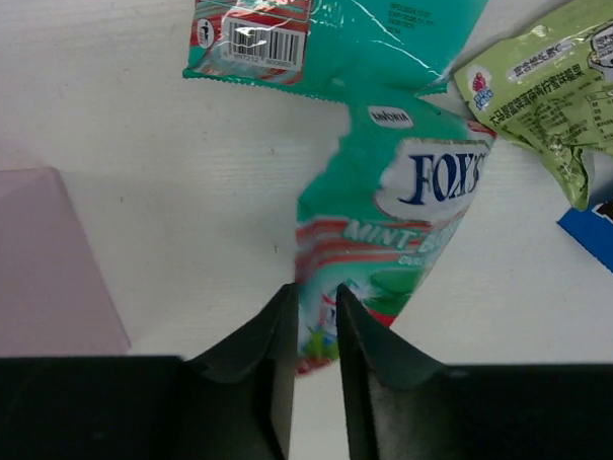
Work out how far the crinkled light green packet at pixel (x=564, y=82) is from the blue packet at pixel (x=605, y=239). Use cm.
~9.4 cm.
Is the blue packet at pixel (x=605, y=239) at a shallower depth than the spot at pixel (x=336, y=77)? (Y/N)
N.
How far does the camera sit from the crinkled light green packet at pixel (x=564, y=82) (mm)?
~194 mm.
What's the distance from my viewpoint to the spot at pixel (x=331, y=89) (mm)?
~191 mm.
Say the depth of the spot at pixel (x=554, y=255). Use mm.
~252 mm.
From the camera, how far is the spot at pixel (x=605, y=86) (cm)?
~18.9 cm.
